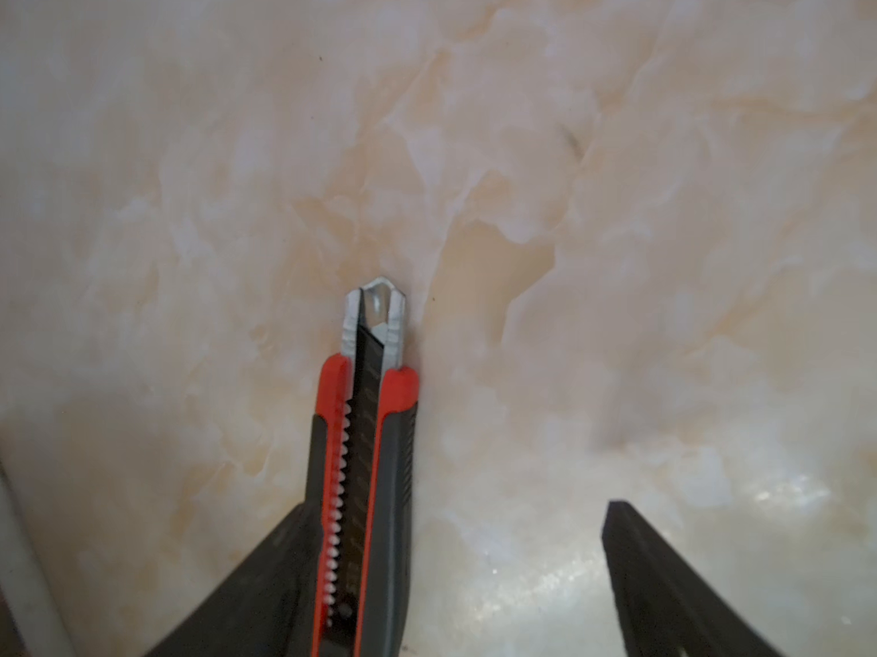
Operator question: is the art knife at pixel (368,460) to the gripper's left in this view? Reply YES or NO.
YES.
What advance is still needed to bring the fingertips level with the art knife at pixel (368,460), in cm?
2.4 cm.
